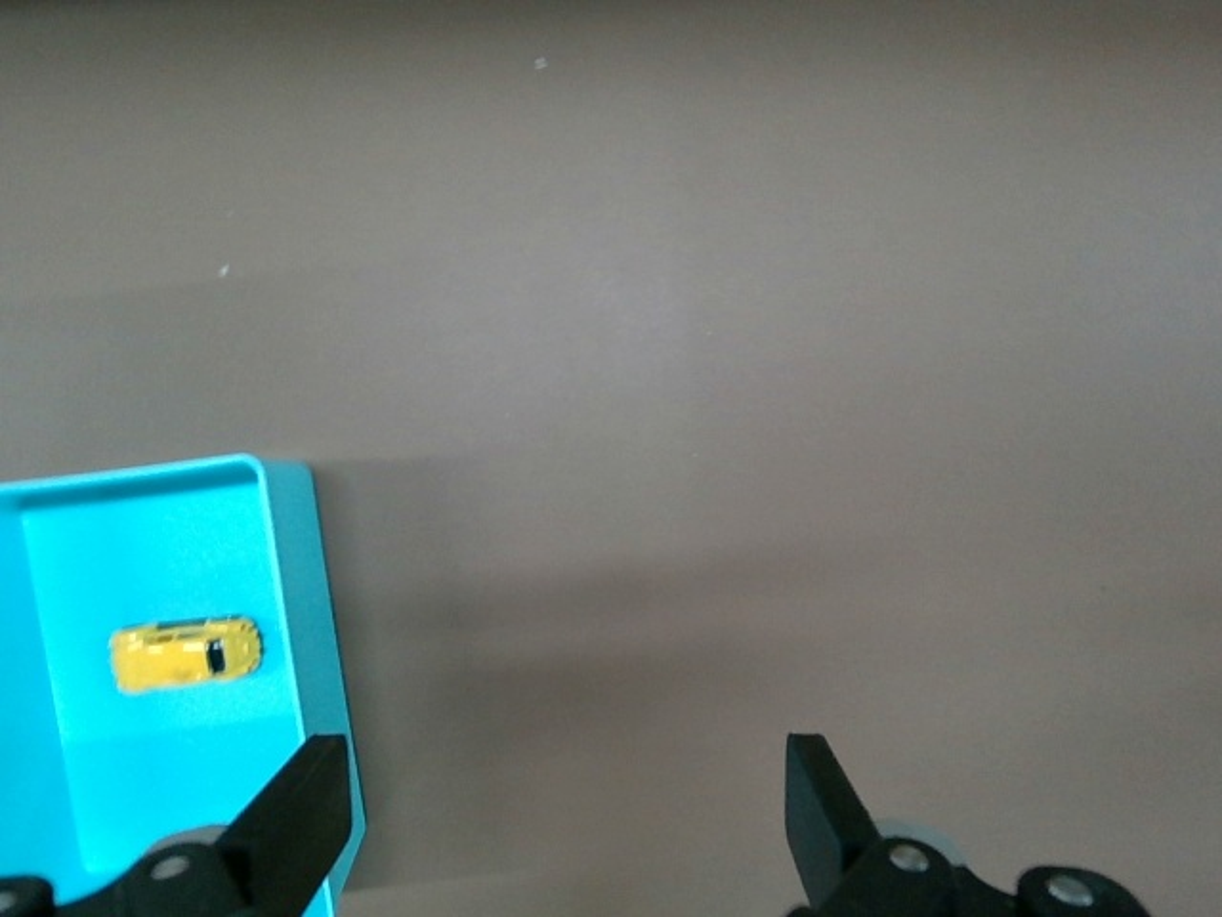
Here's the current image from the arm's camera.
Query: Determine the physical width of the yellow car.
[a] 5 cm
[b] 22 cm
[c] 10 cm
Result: [a] 5 cm
